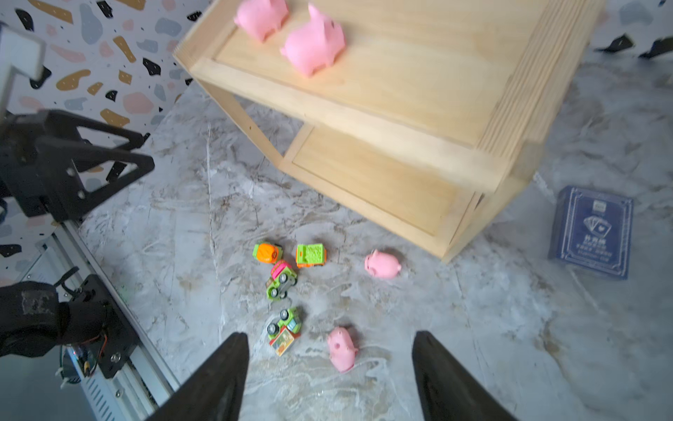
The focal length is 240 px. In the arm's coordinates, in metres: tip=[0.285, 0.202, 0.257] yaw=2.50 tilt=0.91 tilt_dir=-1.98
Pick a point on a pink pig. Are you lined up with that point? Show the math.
Pink pig: at (314, 44)
Spot straight below the gripper: (386, 328)
Gap right in the image ≈ -0.016 m
Gap up in the image ≈ 0.178 m
Image right, in the arm's axes = (cos(yaw), sin(yaw)) = (cos(2.50), sin(2.50)) = (-0.801, 0.598)
Image up, in the arm's axes = (-sin(yaw), cos(yaw)) = (-0.598, -0.801)
Move = gap right * image right + gap up * image up = -0.016 * (-0.801, 0.598) + 0.178 * (-0.598, -0.801) = (-0.094, -0.152) m
New position = tip + move = (0.285, 0.202) + (-0.094, -0.152) = (0.191, 0.050) m
Distance to move = sqrt((-0.094)^2 + (-0.152)^2) = 0.179 m
Lined up (within 0.02 m)? 0.179 >= 0.02, so no
